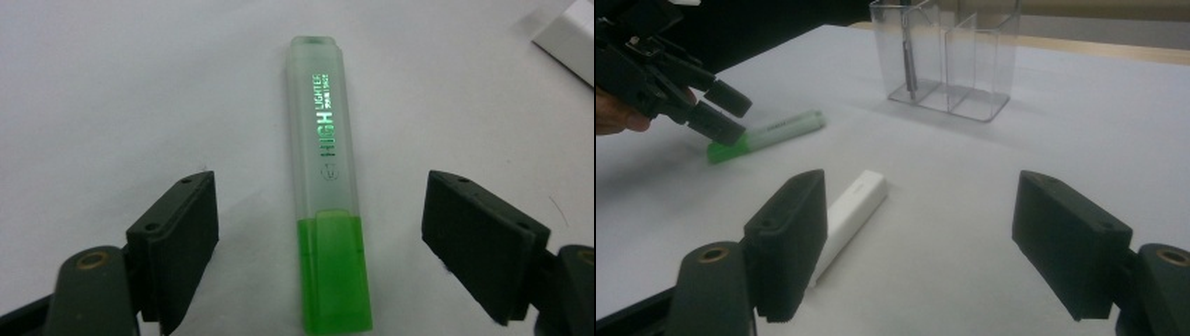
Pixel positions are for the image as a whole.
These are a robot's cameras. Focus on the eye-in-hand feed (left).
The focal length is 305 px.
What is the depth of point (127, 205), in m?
0.117
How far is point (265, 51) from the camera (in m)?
0.146
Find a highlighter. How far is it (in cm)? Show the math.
Position in the image: (325, 184)
Edge pixels: (294, 188), (355, 182)
Apparent size = √((355 − 294)² + (188 − 182)²) = 61 px
Actual size ≈ 2.4 cm
Distance = focal length × actual size ÷ apparent size = 305 × 2.4 ÷ 61 = 12.0 cm
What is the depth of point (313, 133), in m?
0.124
